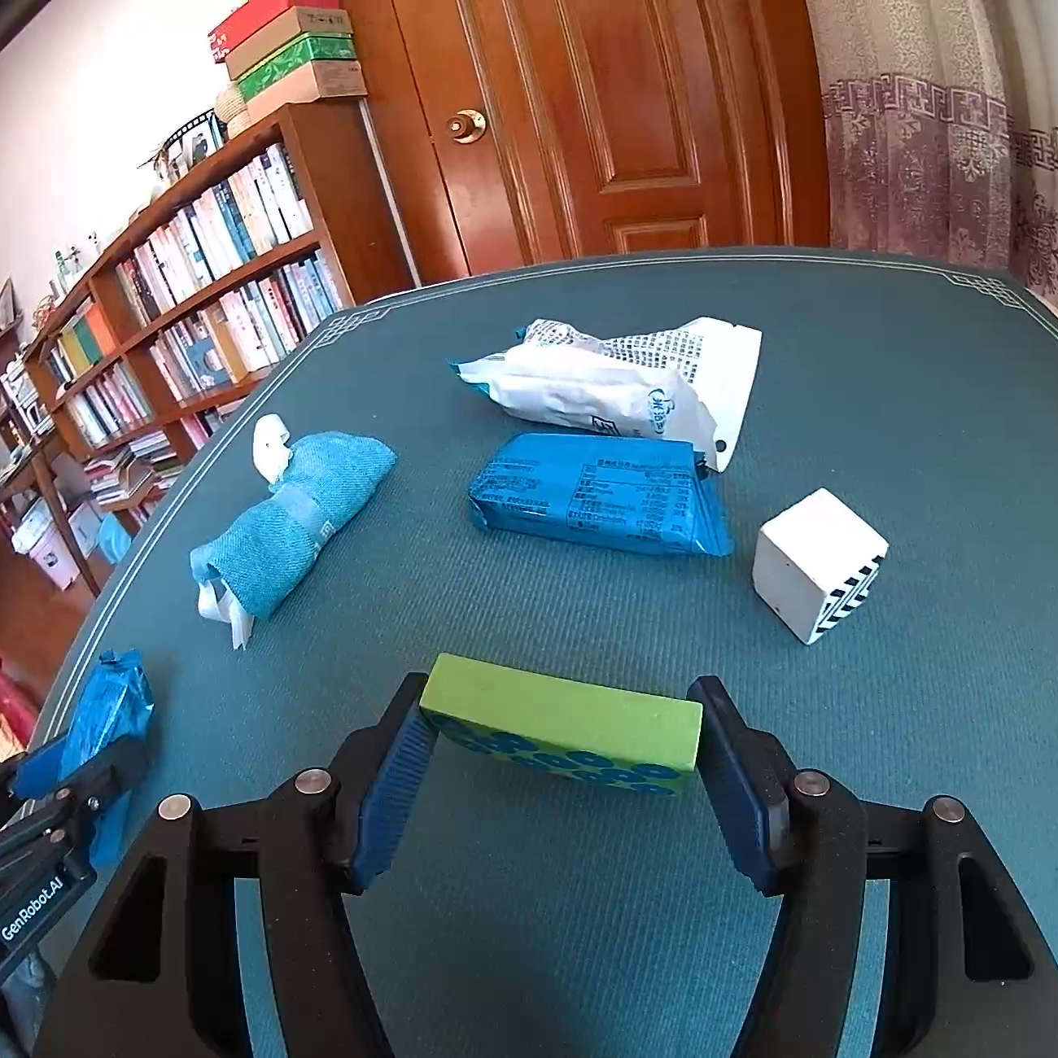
Reading this image like a line of Arabic text, which would you reach first, the blue packet at <629, 494> or the white block at <819, 560>?
[1] the blue packet
[2] the white block
Answer: 2
Spin the picture a full turn in its own plane. Which side of the blue packet at <629, 494> is the white block at <819, 560> on then, left or right?
[1] right
[2] left
Answer: 1
